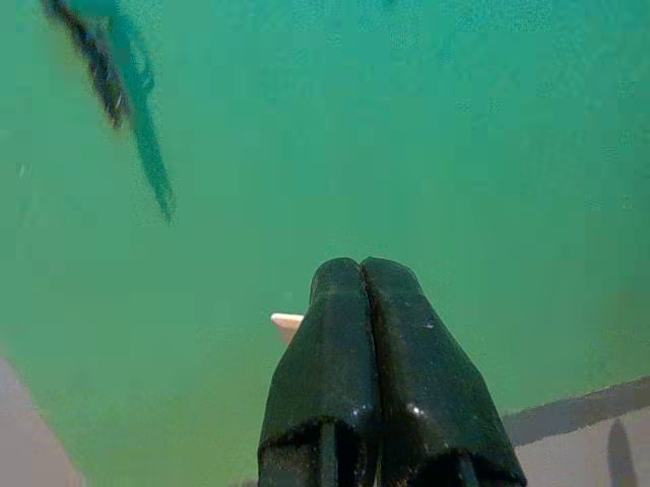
From the camera, how far is the keys at <101, 64> (inches)? 5.7
Could you check which is nearer to the camera, pixel <391, 308> or pixel <308, 99>? pixel <391, 308>
What's the range from the camera to pixel <188, 24> (inches)? 5.7
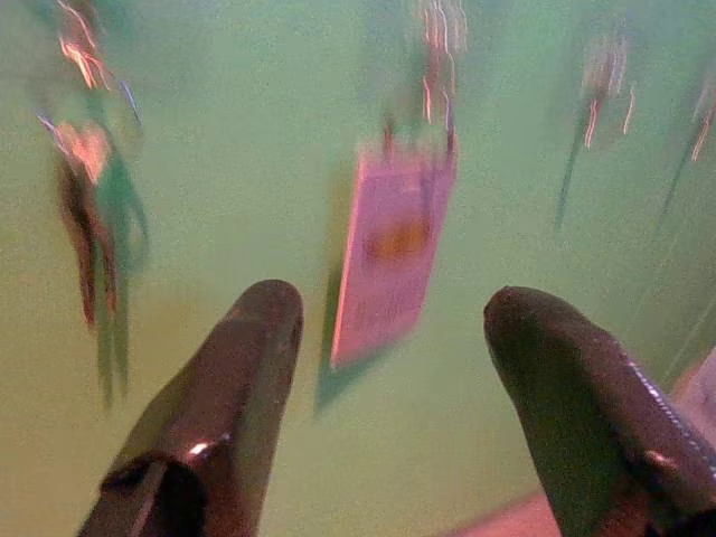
From the camera, how far is pixel <48, 40> (inches)? 4.3
Could you check which is nearer to the camera, pixel <48, 20> or the tag at <392, 252>? pixel <48, 20>
What's the range from the camera to pixel <685, 192> (inches)? 11.7
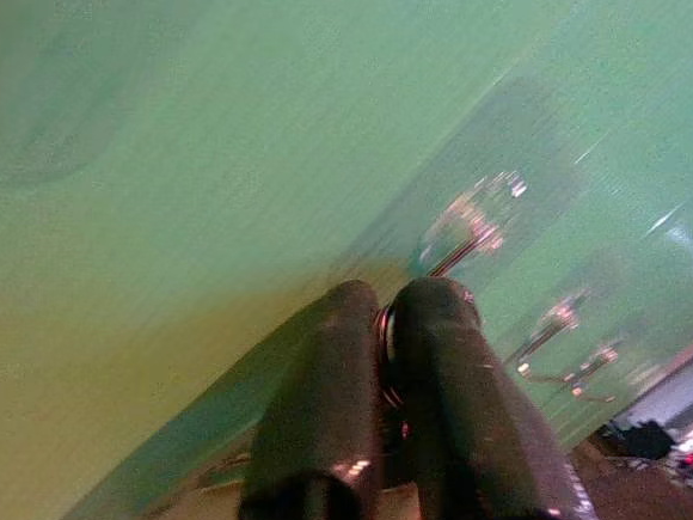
From the camera, how far is the hook at <482, 216> (inches)? 4.2
What's the range from the camera to pixel <151, 399> (inches)? 3.8
